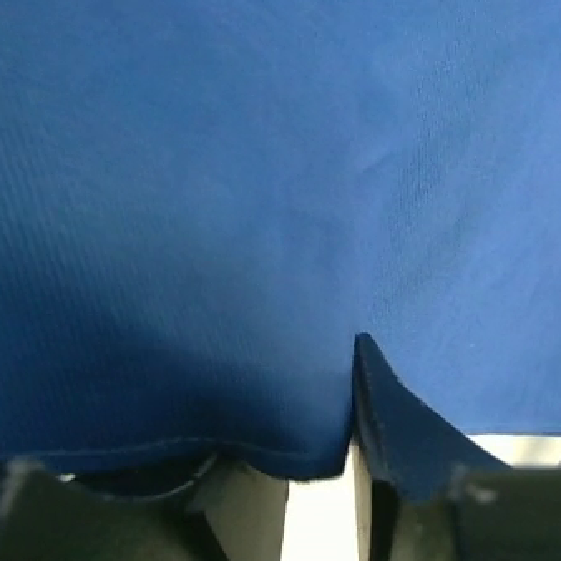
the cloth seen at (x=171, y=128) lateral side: left
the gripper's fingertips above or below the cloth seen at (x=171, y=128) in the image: below
